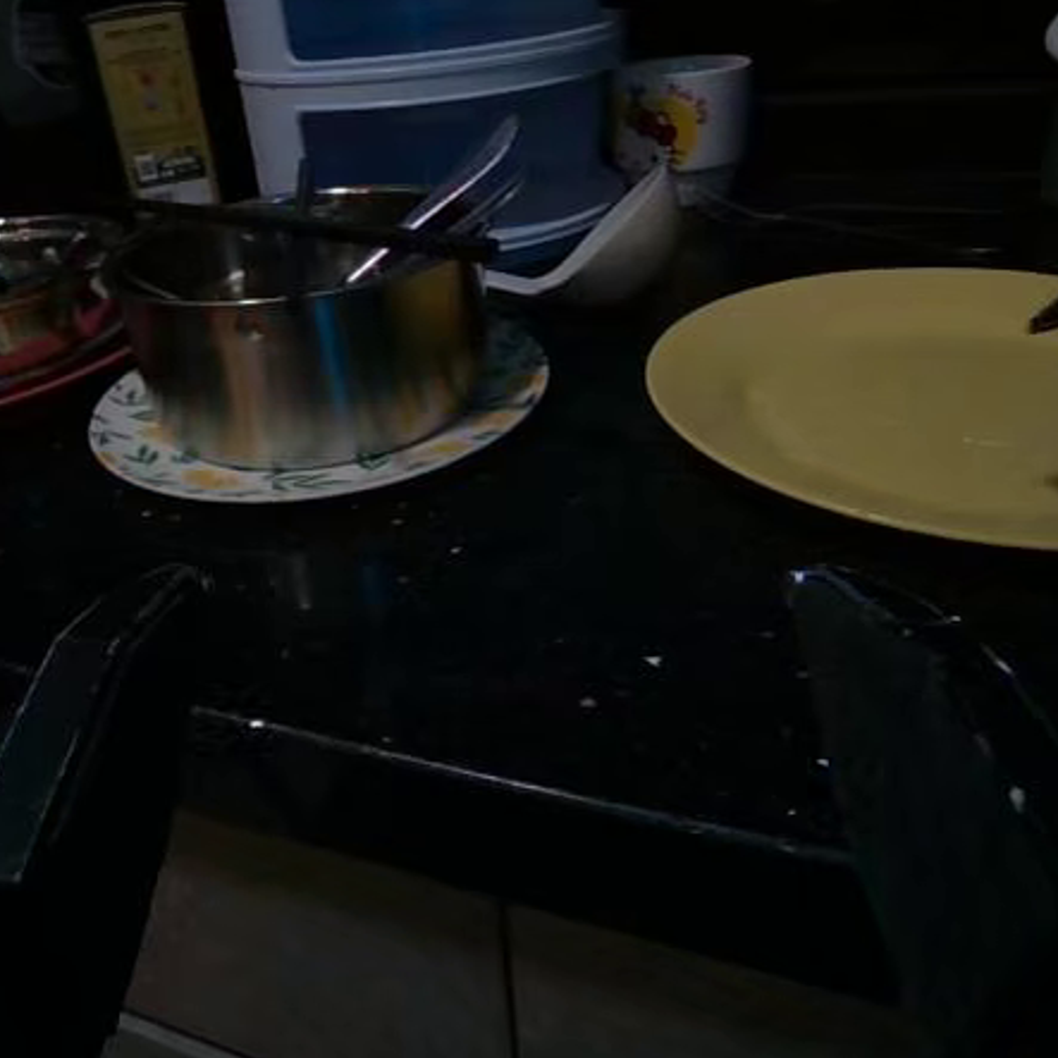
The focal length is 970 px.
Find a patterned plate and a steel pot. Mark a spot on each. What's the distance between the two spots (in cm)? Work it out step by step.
Patterned plate: pixel (130, 443), depth ≈ 38.2 cm
Steel pot: pixel (268, 376), depth ≈ 33.4 cm
Gap across the image ≈ 6.6 cm
Depth gap = 38.2 - 33.4 = 4.8 cm
Distance = sqrt(gap across the image^2 + depth gap^2) = sqrt(6.6^2 + 4.8^2) = 8.2 cm
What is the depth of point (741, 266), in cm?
50.2
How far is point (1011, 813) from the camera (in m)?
0.067
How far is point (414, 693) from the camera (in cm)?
25.2
